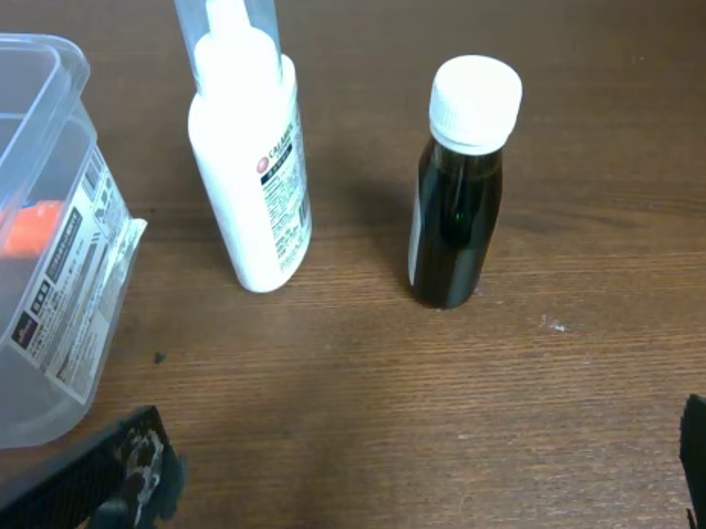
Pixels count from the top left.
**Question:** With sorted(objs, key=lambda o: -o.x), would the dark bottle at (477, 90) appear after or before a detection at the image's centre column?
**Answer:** Before

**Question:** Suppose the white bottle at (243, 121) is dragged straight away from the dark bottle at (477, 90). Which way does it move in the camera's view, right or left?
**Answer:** Left

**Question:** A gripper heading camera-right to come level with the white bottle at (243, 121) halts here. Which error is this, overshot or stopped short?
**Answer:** Overshot

